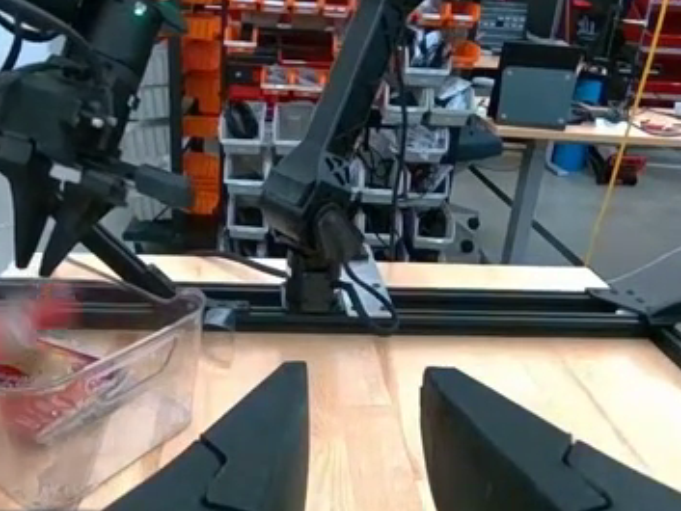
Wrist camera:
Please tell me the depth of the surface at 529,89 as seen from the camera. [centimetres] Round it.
Somewhere near 211 cm.

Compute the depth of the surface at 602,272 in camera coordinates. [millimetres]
Maybe 2880 mm.

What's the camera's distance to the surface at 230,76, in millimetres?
Its depth is about 2154 mm.

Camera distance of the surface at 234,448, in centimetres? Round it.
The camera is 7 cm from the surface at 234,448.

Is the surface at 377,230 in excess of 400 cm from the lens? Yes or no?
No.

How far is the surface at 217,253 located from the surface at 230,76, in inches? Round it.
roughly 60 in

